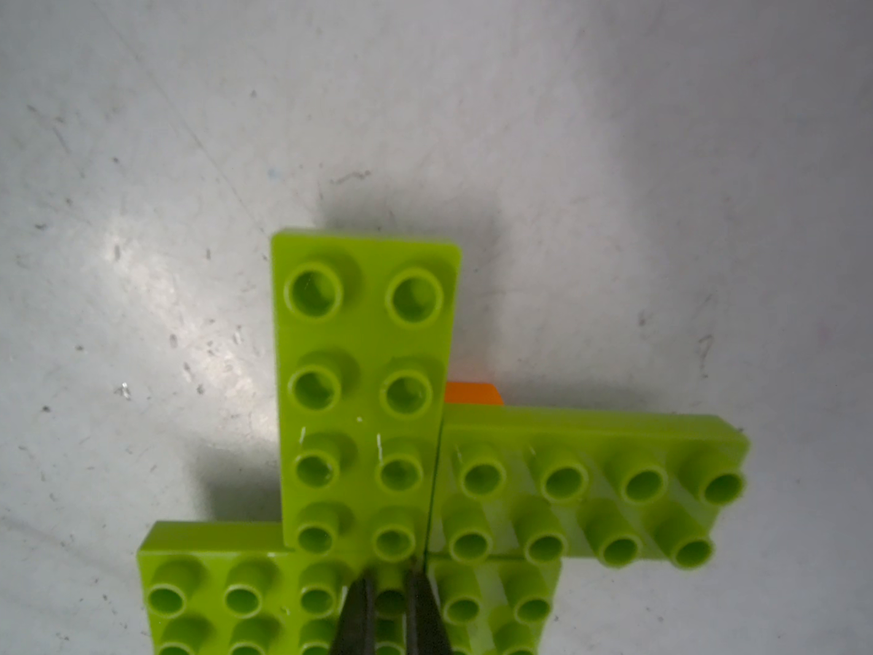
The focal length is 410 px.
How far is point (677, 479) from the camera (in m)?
0.08
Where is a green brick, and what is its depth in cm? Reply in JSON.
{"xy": [242, 600], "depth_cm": 9.1}
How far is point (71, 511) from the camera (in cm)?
11.0
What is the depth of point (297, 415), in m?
0.07
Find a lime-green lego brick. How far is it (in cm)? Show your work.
Pixel: (614, 487)
Edges: (435, 481), (738, 496)
Span in pixels = √((738 - 435)² + (496 - 481)²) = 303 px
True span ≈ 6.0 cm
Depth = focal length · true span / span in pixels = 410 · 6.0 / 303 = 8.1 cm
